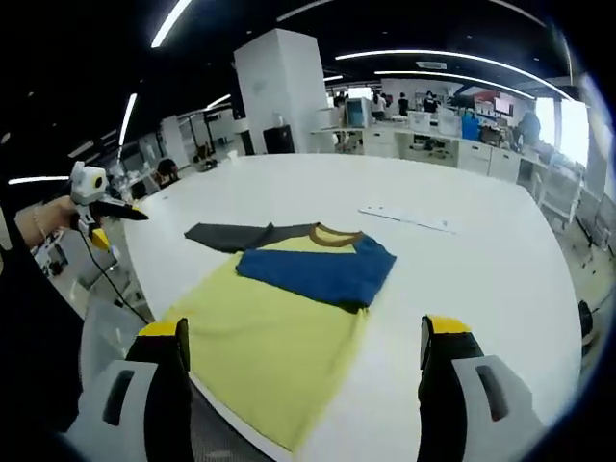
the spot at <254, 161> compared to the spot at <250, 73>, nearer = spot at <254, 161>
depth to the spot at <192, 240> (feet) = 2.0
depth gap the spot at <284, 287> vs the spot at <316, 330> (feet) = 0.3
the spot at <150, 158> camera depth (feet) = 14.6
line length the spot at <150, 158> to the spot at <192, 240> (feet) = 19.9
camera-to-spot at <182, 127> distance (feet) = 16.3
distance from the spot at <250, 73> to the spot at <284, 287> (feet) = 11.5
